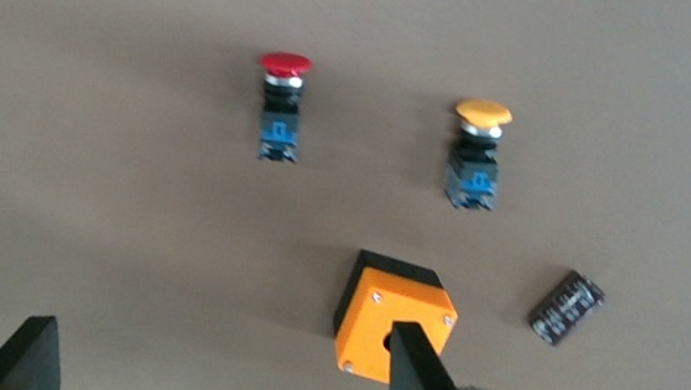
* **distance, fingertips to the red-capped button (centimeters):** 27.5
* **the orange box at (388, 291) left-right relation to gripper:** right
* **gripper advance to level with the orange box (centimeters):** 26.2
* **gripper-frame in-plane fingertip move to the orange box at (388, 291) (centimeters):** right by 10.7, down by 9.7
